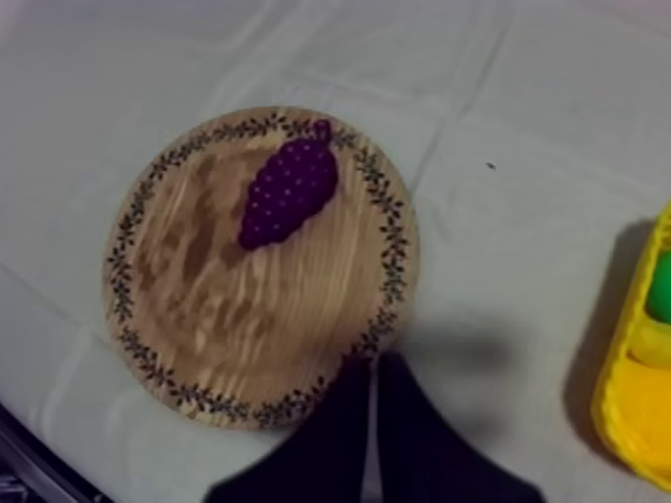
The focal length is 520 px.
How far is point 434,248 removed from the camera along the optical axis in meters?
0.450

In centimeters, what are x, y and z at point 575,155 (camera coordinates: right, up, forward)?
(22.8, 9.3, 45.6)

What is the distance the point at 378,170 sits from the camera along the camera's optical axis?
18.49 inches

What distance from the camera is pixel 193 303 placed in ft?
1.543

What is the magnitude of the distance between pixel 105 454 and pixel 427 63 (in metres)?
0.509

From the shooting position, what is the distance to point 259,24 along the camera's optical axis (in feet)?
1.864

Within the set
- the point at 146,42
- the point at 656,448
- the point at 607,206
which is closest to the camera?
the point at 656,448

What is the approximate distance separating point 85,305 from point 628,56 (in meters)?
0.642

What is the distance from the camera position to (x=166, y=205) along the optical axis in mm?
505

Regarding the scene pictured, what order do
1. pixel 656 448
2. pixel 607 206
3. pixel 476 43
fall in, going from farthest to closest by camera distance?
pixel 476 43
pixel 607 206
pixel 656 448

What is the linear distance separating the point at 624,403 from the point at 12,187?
0.708 meters

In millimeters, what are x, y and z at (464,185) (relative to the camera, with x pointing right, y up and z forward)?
(117, 61, 464)

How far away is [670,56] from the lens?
1.562 ft

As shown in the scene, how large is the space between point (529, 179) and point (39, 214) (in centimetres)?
53.5

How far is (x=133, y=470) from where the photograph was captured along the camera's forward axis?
430 millimetres

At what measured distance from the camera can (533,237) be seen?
0.438 meters

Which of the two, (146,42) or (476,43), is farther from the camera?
(146,42)

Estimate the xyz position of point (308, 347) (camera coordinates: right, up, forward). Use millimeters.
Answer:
(-23, -81, 436)

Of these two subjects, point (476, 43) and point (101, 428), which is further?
point (476, 43)

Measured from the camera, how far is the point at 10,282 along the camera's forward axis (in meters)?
0.519

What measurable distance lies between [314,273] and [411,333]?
0.100 meters

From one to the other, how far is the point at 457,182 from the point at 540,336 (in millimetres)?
158

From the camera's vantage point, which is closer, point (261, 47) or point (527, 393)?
point (527, 393)
